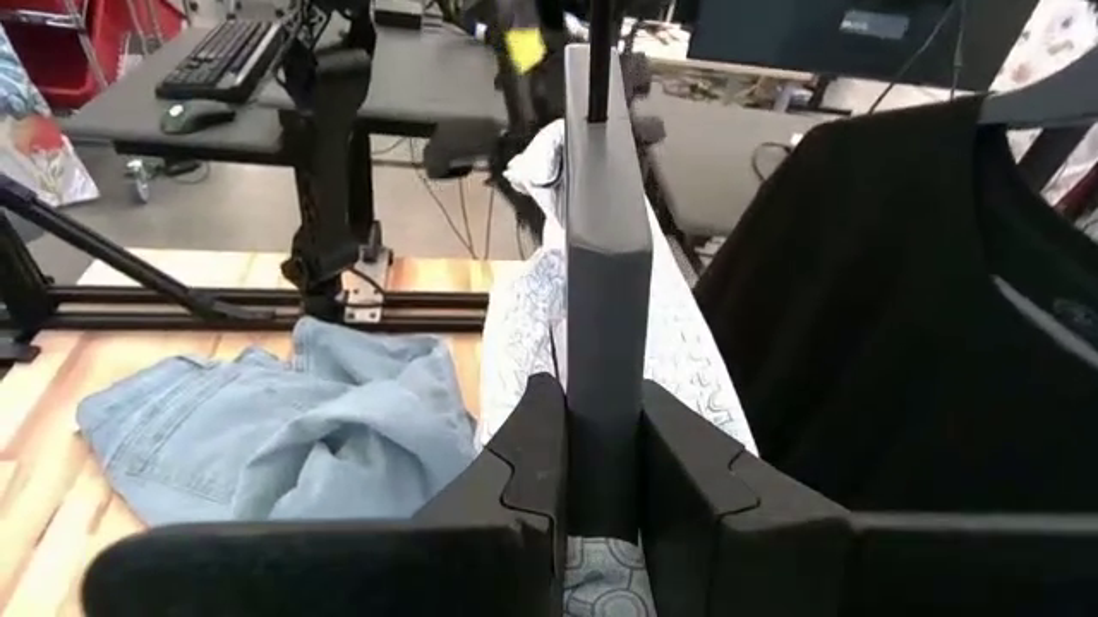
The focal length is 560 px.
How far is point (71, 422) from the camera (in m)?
0.643
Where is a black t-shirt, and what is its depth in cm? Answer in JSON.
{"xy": [920, 396], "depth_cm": 38.2}
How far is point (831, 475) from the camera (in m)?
0.460
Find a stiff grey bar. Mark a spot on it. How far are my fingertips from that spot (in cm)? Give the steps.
Where the fingertips would meet: at (597, 402), depth ≈ 10.9 cm
Stiff grey bar: at (604, 206), depth ≈ 8.5 cm
Forward = object depth − fingertip depth = 8.5 − 10.9 = -2.4 cm
Right of the fingertips ≈ -0.1 cm
Down from the fingertips ≈ -3.4 cm
Straight-line distance = √(forward² + right² + down²) = √((-2.4)² + (-0.1)² + (-3.4)²) = 4.2 cm
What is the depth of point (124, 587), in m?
0.035
